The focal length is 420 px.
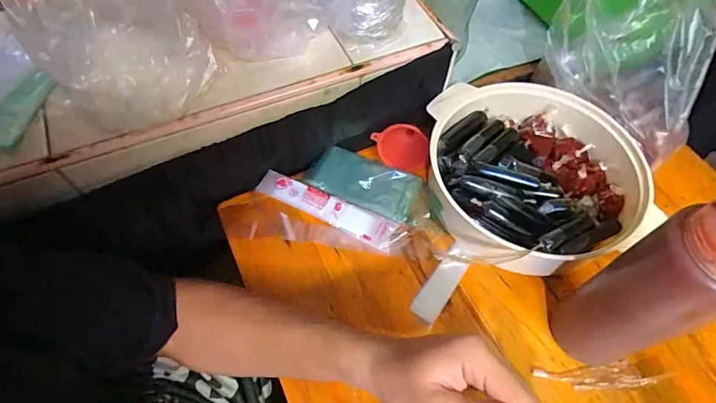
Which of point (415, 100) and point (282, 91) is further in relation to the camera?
point (415, 100)

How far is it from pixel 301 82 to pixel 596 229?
34.8 cm

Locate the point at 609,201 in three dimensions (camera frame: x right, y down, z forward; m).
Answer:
(0.287, 0.000, 0.485)

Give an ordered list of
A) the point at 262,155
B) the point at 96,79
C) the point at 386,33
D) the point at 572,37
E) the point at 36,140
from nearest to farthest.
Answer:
the point at 96,79, the point at 36,140, the point at 386,33, the point at 262,155, the point at 572,37

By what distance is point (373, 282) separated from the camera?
46.6 cm

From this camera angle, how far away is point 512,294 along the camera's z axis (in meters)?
0.46

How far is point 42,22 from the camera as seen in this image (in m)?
0.32

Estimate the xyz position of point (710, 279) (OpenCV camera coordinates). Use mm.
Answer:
(217, 48, 261)

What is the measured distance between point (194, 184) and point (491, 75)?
1.377ft

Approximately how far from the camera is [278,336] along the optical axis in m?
0.35

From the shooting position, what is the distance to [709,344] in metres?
0.44

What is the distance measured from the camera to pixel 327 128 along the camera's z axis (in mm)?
483

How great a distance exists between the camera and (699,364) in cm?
43.1

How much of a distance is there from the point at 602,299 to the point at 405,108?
0.938ft

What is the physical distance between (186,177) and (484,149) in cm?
35.0

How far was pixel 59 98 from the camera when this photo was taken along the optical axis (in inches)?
16.04

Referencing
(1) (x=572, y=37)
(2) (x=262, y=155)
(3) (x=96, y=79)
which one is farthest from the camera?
(1) (x=572, y=37)

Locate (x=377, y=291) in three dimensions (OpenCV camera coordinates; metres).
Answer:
(0.021, 0.098, 0.462)

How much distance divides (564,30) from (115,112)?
507mm

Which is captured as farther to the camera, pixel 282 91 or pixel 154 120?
pixel 282 91

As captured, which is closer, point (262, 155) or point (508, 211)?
point (508, 211)

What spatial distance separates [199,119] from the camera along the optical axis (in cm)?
40.7

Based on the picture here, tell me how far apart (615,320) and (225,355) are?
0.33m
